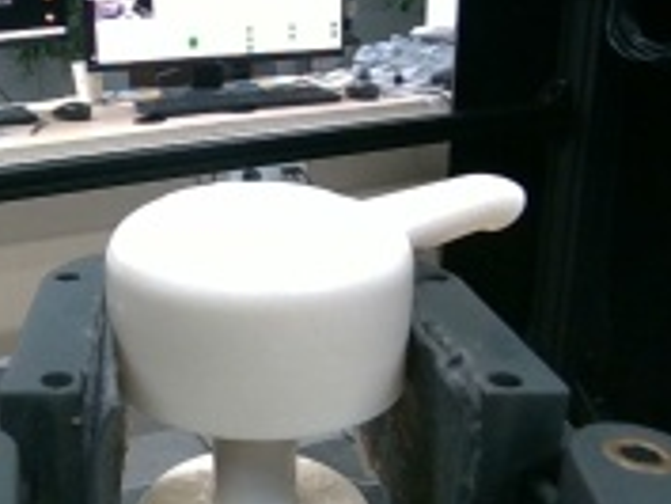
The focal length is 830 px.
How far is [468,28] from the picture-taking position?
1.331m

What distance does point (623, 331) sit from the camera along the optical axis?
4.859 feet

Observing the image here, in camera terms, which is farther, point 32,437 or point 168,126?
point 168,126

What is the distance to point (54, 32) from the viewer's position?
68.99 inches

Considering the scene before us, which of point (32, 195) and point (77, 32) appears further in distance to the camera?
point (77, 32)

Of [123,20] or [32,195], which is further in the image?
[123,20]

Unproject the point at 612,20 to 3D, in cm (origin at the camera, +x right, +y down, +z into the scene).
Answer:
(39.2, -33.6, 129.5)

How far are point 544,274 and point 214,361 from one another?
144.3 cm

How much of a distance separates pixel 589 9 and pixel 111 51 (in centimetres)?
95.5

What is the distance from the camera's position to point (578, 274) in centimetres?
143.3

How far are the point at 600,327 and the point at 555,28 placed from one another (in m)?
0.502

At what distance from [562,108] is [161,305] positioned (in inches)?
53.71

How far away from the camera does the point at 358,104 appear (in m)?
1.758

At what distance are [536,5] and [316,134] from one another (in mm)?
432

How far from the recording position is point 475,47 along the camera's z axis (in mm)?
1342

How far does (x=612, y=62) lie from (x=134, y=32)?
95.6 cm

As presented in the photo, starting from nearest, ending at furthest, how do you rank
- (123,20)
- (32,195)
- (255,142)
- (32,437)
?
1. (32,437)
2. (32,195)
3. (255,142)
4. (123,20)

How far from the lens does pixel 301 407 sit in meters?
0.083

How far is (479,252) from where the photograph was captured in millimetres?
1488

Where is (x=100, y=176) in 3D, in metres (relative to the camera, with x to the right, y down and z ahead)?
(-0.297, -0.096, 1.008)

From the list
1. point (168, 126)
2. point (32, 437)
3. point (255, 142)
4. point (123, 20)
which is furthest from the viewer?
point (123, 20)

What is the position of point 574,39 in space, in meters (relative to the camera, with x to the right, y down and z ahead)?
(0.354, -0.324, 1.347)

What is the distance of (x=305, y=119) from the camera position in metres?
1.590
